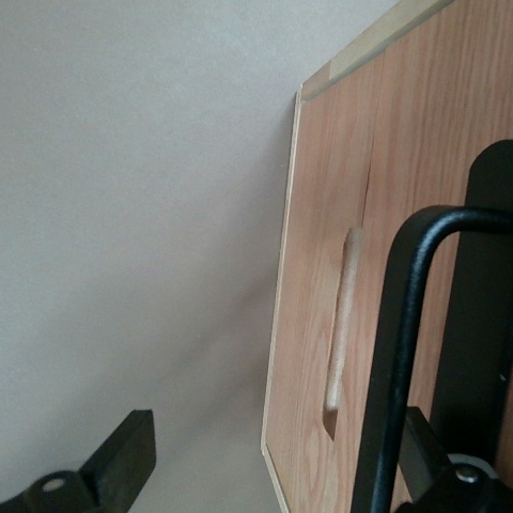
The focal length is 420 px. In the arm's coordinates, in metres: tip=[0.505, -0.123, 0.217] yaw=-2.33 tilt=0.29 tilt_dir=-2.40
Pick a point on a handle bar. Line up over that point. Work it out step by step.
Handle bar: at (395, 353)
Spot straight below the gripper: (220, 281)
Error right in the picture ≈ 0.024 m
Error up in the picture ≈ 0.035 m (measured in the arm's xy plane; from this camera angle, the point appears below the landing spot)
Picture right, in the arm's axes = (cos(yaw), sin(yaw)) = (cos(-2.33), sin(-2.33)) = (-0.688, -0.725)
Picture up, in the arm's axes = (-sin(yaw), cos(yaw)) = (0.725, -0.688)
Move = error right * picture right + error up * picture up = 0.024 * (-0.688, -0.725) + 0.035 * (0.725, -0.688) = (0.009, -0.041) m
Target = tip + move = (0.505, -0.123) + (0.009, -0.041) = (0.514, -0.164) m
Length of the move = sqrt(0.009^2 + (-0.041)^2) = 0.042 m
Lined up before the move (within 0.02 m)? 0.042 >= 0.02, so no
